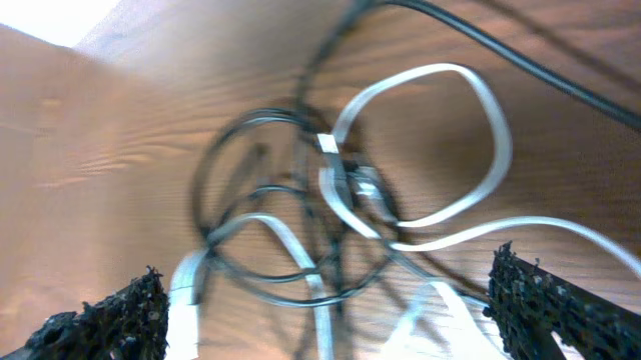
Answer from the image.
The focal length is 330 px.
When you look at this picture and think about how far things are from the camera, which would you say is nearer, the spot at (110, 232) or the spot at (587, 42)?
the spot at (587, 42)

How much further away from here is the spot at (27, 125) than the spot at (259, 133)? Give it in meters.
0.417m

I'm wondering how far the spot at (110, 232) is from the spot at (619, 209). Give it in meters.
0.510m

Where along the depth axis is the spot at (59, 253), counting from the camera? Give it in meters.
0.544m

